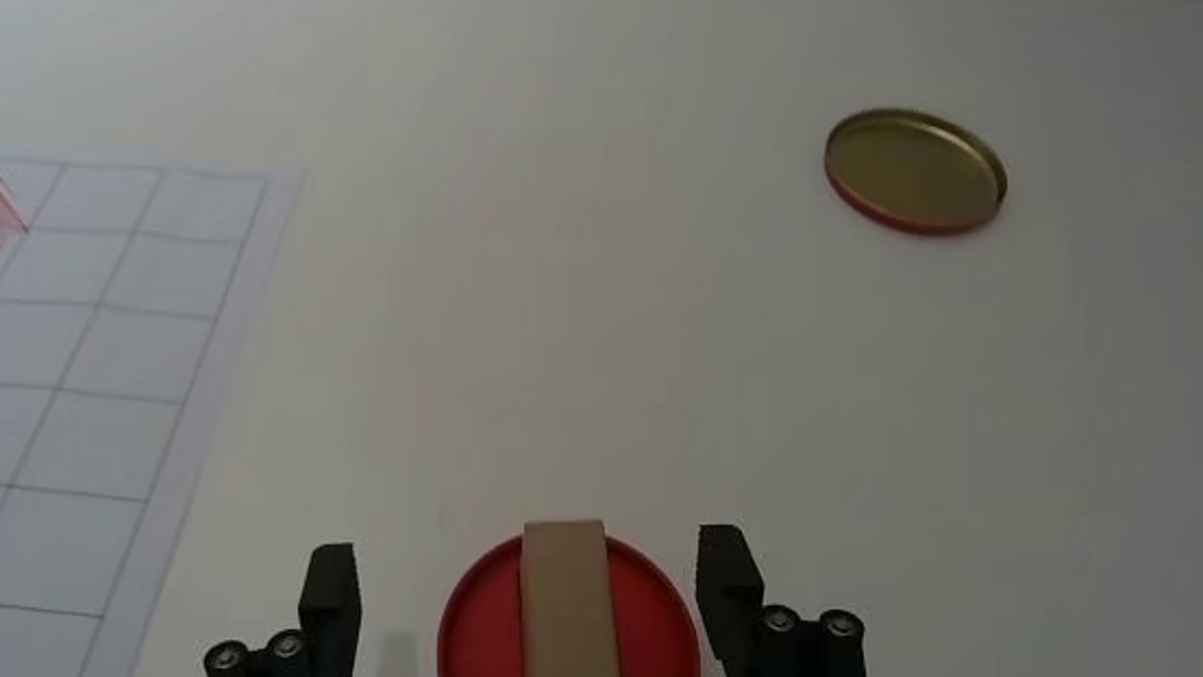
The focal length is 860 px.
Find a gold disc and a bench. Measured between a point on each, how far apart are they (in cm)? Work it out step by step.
Gold disc: pixel (916, 173), depth: about 30.3 cm
Bench: pixel (529, 318), depth: about 27.0 cm
Gap in the image plane: about 14.8 cm
Depth gap = 30.3 - 27.0 = 3.3 cm
Total distance = sqrt(gap in the image plane^2 + depth gap^2) = sqrt(14.8^2 + 3.3^2) = 15.2 cm
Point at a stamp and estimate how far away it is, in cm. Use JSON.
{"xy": [571, 623], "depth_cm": 18.0}
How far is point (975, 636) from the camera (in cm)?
21.7
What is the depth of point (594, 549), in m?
0.19
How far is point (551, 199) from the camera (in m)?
0.30
